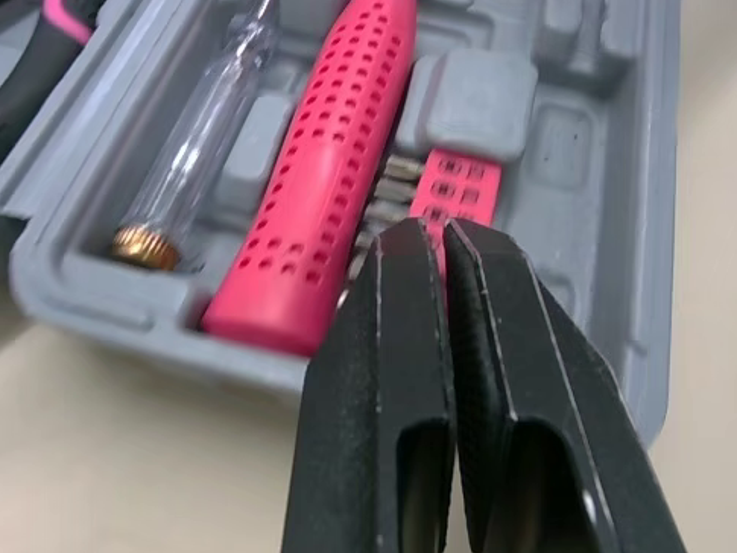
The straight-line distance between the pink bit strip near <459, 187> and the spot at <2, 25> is 4.8 in.
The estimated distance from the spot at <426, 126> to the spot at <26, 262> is 3.1 in.
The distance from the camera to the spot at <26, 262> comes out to 4.2 in.
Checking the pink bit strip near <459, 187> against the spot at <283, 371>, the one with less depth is the spot at <283, 371>.
